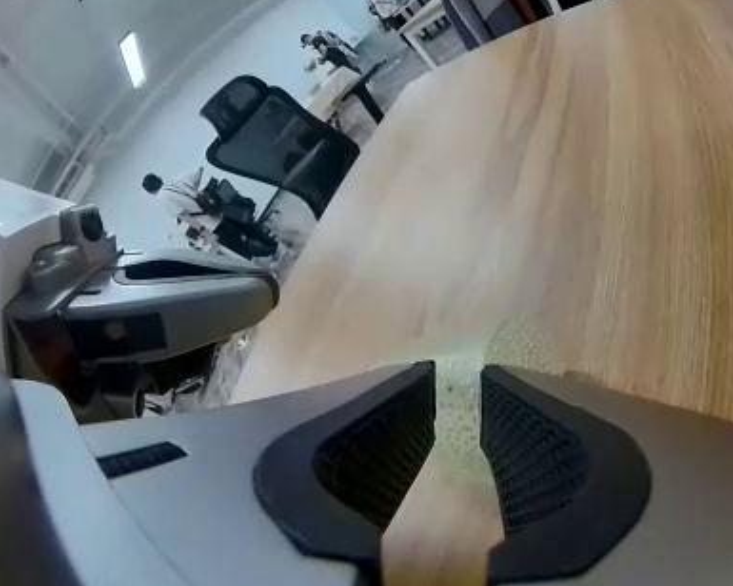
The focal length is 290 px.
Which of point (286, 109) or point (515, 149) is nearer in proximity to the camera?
point (515, 149)

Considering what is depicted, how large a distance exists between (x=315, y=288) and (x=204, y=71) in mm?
5352

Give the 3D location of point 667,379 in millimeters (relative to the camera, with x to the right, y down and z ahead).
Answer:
(134, 52, 89)

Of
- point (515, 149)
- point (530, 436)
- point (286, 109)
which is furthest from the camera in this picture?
point (286, 109)

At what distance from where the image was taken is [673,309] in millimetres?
93

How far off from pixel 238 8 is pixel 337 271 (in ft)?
19.19

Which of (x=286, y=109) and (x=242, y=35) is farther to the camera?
(x=242, y=35)

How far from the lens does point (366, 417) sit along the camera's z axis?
8.1 cm

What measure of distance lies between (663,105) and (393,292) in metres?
0.29

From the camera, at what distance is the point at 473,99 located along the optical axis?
0.32 m

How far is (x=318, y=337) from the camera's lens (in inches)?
14.27

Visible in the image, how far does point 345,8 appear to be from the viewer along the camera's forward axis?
3517mm

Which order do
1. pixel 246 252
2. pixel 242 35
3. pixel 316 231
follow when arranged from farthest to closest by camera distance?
1. pixel 242 35
2. pixel 246 252
3. pixel 316 231

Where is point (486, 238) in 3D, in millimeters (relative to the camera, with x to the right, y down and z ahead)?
(96, -42, 214)

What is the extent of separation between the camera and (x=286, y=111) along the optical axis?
3.753 feet

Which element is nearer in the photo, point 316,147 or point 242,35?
point 316,147

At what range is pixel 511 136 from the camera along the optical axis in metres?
0.23

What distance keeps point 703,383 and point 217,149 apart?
1.32m

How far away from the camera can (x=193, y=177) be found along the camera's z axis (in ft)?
8.88

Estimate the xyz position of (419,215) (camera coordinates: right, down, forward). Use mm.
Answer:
(56, -83, 302)

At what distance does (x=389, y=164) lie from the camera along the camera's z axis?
428 millimetres

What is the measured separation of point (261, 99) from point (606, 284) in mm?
1416

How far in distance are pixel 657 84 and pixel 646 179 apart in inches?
4.35
